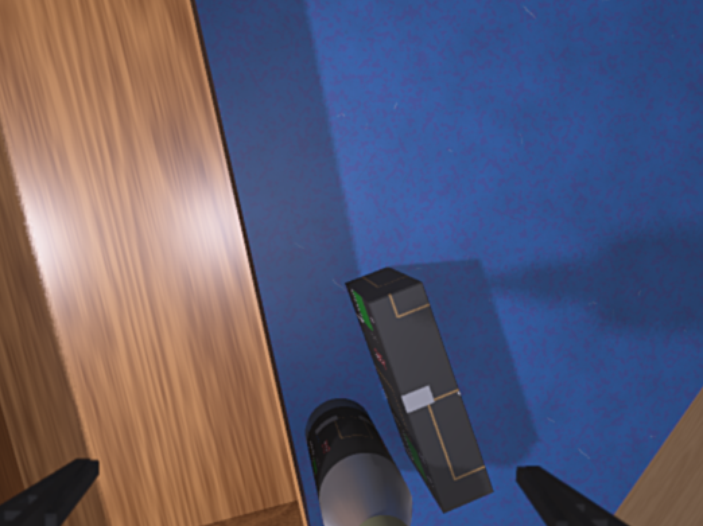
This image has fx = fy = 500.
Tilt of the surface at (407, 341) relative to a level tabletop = 0 degrees
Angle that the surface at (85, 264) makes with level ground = 0 degrees
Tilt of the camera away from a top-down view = 12 degrees
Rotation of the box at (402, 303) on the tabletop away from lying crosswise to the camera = 70 degrees
